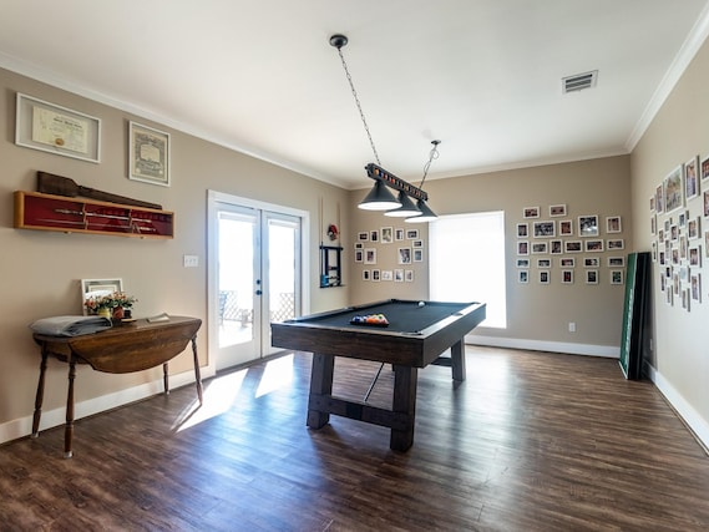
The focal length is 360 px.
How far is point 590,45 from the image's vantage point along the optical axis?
2375mm

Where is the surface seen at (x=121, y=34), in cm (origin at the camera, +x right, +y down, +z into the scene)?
(-145, -145, 235)

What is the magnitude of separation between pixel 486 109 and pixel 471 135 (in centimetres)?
64

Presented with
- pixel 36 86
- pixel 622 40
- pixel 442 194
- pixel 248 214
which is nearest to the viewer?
pixel 622 40

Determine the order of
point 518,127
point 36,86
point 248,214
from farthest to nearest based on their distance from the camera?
point 248,214, point 518,127, point 36,86

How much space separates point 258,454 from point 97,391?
66.3 inches

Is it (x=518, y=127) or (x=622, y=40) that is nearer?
(x=622, y=40)

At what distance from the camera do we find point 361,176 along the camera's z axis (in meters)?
5.75

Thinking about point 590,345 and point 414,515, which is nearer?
point 414,515

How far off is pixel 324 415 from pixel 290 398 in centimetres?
70

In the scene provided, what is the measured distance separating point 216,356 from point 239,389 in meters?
0.66

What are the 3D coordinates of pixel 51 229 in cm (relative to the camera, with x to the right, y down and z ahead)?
(-221, -26, 277)

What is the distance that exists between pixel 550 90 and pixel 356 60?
1660mm

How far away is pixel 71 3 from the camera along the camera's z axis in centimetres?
209

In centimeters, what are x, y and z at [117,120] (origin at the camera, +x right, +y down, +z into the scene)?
(-205, -126, 326)

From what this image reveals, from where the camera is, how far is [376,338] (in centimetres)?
219

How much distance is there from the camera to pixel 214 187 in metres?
4.09

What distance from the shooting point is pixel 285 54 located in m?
2.53

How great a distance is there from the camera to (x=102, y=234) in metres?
3.09

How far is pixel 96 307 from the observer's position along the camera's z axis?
2.91 metres

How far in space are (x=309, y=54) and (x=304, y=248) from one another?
10.4ft

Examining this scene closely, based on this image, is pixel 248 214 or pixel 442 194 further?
pixel 442 194

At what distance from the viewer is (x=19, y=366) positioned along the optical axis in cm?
270
